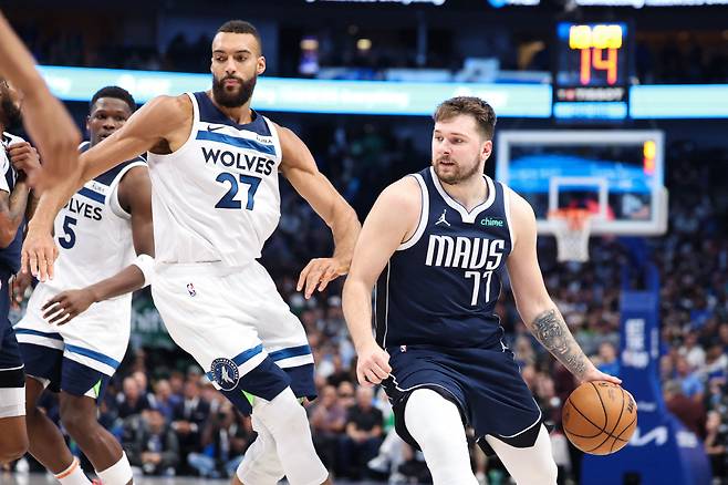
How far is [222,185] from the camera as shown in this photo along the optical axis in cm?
559

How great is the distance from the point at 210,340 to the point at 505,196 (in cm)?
157

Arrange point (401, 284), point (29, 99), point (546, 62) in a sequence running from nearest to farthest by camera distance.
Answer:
point (29, 99) < point (401, 284) < point (546, 62)

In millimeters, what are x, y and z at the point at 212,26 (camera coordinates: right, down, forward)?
(-3462, -4958, 26359)

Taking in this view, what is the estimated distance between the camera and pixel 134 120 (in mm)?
5402

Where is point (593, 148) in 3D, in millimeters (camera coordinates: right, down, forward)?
(2976, -1212, 14906)

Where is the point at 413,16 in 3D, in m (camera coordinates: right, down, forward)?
(1.11, -5.08, 25.81)

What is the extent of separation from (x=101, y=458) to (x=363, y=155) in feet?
65.7

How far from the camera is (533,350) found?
1694 centimetres

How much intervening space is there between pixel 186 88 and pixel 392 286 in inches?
675

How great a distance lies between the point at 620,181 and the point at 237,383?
10105 millimetres

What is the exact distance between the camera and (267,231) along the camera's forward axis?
229 inches

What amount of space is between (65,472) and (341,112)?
1646 cm

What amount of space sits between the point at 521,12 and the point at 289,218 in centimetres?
694

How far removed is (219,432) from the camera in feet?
44.0

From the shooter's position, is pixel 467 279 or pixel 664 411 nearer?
pixel 467 279

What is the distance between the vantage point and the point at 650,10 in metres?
24.8

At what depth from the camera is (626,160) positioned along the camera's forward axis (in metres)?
14.8

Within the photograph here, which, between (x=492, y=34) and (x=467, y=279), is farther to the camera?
(x=492, y=34)

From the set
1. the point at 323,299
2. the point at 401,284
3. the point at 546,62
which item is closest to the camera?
the point at 401,284

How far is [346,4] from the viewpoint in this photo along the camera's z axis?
23172mm

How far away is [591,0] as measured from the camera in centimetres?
2164
